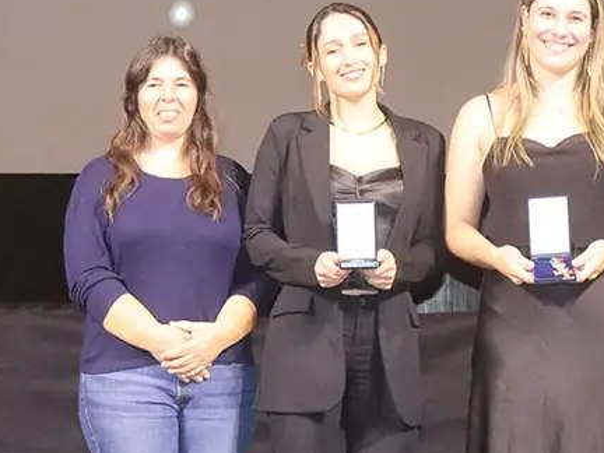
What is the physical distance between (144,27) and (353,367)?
3.39 meters

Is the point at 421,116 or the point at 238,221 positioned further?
the point at 421,116

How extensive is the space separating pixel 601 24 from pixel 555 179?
0.32 m

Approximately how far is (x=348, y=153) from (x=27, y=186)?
3.86m

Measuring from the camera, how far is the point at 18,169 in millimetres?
6479

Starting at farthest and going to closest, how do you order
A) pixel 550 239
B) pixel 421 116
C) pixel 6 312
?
1. pixel 421 116
2. pixel 6 312
3. pixel 550 239

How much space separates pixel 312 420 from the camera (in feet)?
10.9

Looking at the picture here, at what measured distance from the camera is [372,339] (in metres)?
3.35

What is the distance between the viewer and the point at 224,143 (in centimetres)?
642

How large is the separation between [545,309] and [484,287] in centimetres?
14

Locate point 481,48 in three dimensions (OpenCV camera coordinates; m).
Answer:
(0.70, -0.70, 6.34)

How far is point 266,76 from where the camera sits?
21.0ft

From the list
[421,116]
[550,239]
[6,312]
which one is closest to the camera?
[550,239]

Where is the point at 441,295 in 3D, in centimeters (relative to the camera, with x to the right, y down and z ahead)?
(60, 30, 707)

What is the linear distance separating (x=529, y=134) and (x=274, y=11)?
3.37 m

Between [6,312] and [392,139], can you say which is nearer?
[392,139]

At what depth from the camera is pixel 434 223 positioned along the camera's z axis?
340cm

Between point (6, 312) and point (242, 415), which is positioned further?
point (6, 312)

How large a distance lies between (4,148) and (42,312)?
131 cm

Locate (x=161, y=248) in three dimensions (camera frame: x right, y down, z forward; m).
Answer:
(-0.29, 0.04, 3.33)

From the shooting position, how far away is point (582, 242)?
3.13 meters

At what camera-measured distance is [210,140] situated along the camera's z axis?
3.45 m

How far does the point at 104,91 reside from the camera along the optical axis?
254 inches
